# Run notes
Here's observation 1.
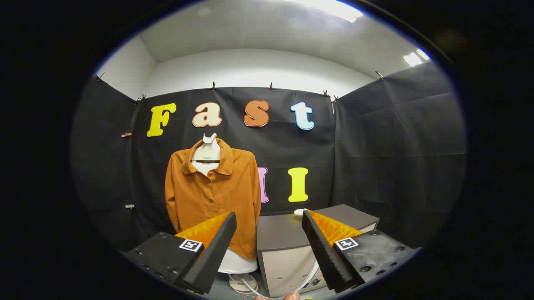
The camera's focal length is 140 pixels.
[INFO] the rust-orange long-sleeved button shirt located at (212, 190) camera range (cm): 52.0
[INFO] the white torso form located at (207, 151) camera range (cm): 55.8
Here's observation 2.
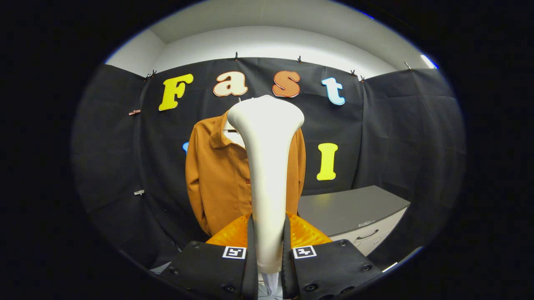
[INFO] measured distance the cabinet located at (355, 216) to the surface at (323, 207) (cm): 14.8
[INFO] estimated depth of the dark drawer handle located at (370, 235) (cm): 32.1
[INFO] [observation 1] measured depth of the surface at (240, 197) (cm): 53.4
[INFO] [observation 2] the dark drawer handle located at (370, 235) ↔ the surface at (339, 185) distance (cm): 75.2
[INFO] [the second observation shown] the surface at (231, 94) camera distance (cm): 80.2
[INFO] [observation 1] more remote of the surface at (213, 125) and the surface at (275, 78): surface at (275, 78)
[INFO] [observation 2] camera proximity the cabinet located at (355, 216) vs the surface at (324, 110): cabinet located at (355, 216)
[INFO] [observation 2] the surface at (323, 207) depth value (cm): 49.3
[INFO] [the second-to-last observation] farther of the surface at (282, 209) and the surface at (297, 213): surface at (282, 209)
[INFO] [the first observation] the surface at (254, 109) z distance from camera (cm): 102.8
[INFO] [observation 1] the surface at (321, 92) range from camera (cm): 121.1
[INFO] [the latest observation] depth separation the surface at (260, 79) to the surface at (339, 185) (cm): 21.5
